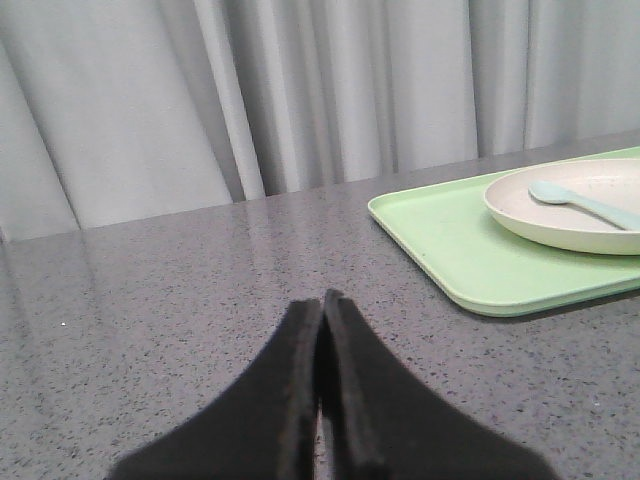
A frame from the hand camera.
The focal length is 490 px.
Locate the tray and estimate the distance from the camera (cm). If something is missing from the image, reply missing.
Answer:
(451, 241), 41.9 cm
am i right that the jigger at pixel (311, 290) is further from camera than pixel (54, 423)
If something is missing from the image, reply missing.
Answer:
missing
